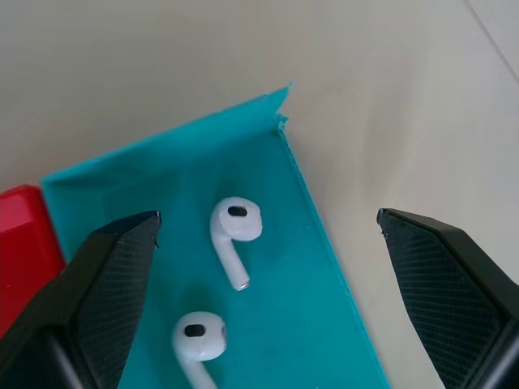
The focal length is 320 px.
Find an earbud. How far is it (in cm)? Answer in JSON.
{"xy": [199, 339], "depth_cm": 12.4}
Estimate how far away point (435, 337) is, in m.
0.07
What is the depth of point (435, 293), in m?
0.07
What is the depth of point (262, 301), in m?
0.14
